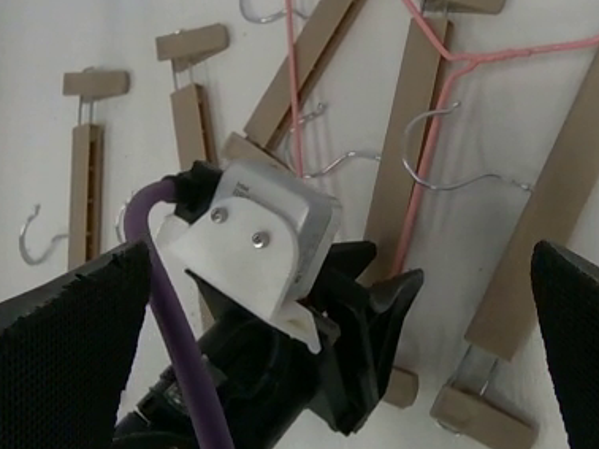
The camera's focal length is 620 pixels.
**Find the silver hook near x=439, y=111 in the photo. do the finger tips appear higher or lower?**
lower

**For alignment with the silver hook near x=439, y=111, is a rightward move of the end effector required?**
yes

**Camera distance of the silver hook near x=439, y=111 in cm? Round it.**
37 cm

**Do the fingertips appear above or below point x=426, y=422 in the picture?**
above

